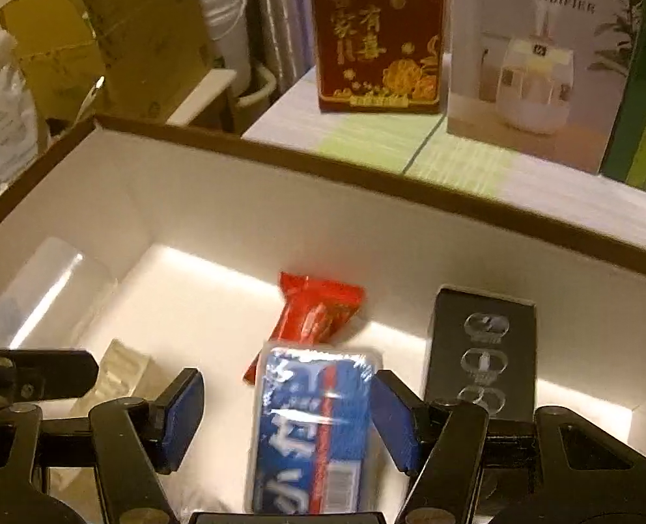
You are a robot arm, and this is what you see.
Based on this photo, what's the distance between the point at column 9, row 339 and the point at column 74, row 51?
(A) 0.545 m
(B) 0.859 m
B
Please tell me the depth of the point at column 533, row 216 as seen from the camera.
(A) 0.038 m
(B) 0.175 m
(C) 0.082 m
B
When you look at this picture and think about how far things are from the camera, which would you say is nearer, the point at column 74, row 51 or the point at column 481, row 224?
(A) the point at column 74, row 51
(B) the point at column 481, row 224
B
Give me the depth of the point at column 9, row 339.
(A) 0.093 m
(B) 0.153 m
B
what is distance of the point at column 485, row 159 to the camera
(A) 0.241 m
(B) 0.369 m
B
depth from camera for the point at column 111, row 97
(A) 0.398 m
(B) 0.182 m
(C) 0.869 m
C
